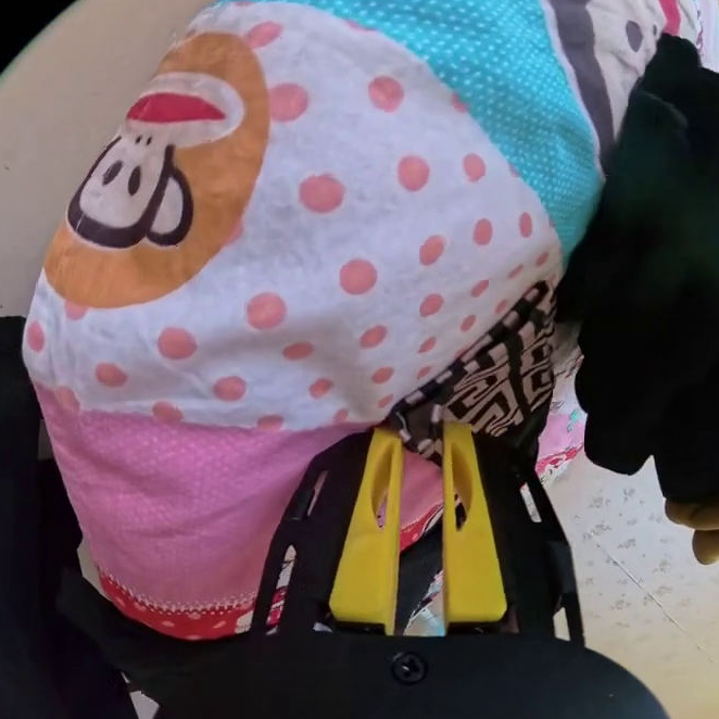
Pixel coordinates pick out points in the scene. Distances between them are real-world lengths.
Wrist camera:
From the spot at pixel 531,412, how far is the spot at pixel 288,405? Roughly is fine.
About 8 in
Can you tell me which is farther away, the spot at pixel 430,497 or the spot at pixel 197,636?
The spot at pixel 430,497
What is the Euclidean distance between the spot at pixel 197,636 and the spot at pixel 430,497? Roughly is fine.
About 10 in
If you measured straight from the spot at pixel 298,400 to the spot at pixel 215,636 with a ruler, what would you get? Roughly is fine.
About 9 in
Find out if the spot at pixel 215,636 is farther than 5 in from the camera
Yep
Let me know the depth of the spot at pixel 288,405. Roughly is fine.
About 5 in
Quick one: depth of the spot at pixel 298,400? Roughly is fine.
About 5 in
